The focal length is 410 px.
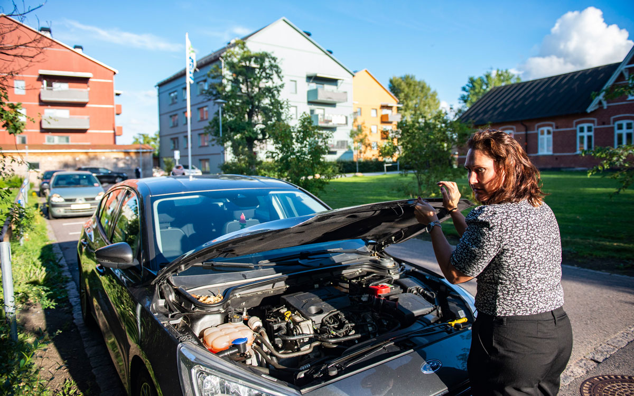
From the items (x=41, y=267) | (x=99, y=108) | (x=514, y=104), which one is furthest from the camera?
(x=99, y=108)

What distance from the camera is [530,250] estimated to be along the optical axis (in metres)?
1.69

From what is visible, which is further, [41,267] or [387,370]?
[41,267]

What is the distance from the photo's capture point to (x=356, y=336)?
2.42 m

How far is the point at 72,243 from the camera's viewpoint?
31.0ft

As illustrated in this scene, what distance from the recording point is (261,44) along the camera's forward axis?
40594 millimetres

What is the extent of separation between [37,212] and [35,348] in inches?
384

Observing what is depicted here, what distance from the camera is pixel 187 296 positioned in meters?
2.39

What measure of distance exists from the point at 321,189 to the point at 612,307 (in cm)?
764

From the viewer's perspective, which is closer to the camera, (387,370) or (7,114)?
(387,370)

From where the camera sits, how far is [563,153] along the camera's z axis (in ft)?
105

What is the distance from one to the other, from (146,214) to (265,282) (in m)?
1.18

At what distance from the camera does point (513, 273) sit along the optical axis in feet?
5.57

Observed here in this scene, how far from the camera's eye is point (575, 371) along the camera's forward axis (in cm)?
341

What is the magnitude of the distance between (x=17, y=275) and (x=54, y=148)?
36416 mm

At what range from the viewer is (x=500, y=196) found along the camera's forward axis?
1806mm

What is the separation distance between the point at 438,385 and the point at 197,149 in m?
46.4

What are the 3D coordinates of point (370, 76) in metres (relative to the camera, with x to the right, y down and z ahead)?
(7.21, -16.47, 55.59)

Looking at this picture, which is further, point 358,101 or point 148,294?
point 358,101

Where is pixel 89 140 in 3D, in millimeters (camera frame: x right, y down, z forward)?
(-24456, -6206, 43906)

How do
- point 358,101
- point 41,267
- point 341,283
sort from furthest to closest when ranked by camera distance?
point 358,101, point 41,267, point 341,283

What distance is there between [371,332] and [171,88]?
52.2 meters

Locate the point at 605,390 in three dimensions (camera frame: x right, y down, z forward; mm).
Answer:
(2180, 1454, 3090)
